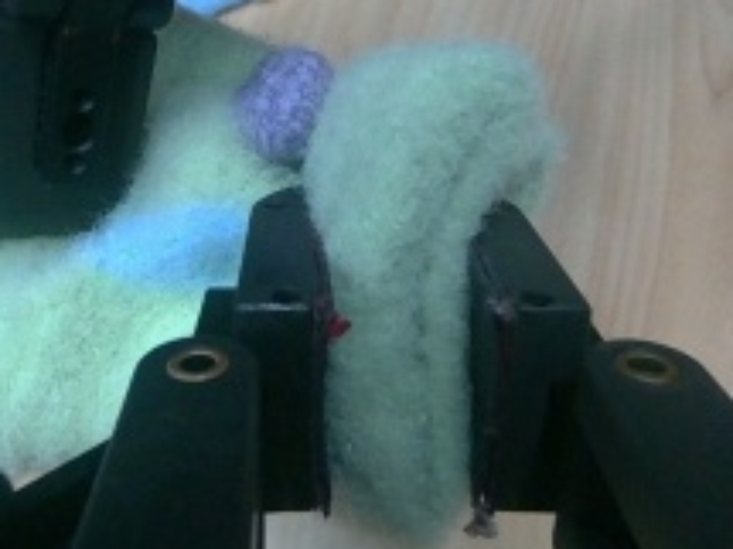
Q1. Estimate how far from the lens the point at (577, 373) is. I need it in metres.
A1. around 0.077 m

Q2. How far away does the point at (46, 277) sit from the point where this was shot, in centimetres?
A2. around 11.4 cm

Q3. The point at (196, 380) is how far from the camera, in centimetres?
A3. around 6.8 cm

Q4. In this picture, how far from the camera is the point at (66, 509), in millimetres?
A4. around 64 mm

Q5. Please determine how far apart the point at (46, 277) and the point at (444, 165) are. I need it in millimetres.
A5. around 66 mm

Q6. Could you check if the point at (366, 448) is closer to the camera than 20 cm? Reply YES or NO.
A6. YES

